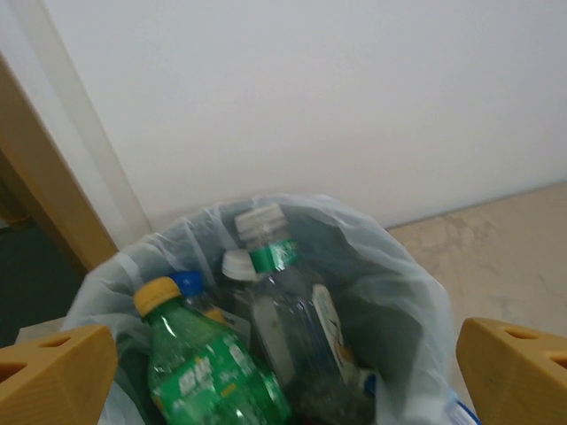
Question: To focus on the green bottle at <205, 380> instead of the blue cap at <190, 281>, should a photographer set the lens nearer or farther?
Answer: nearer

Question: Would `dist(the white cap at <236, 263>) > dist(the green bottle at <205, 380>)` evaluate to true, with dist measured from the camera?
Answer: yes

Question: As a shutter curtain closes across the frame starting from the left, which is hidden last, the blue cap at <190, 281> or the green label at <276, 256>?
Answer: the green label

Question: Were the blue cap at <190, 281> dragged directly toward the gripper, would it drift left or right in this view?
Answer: right

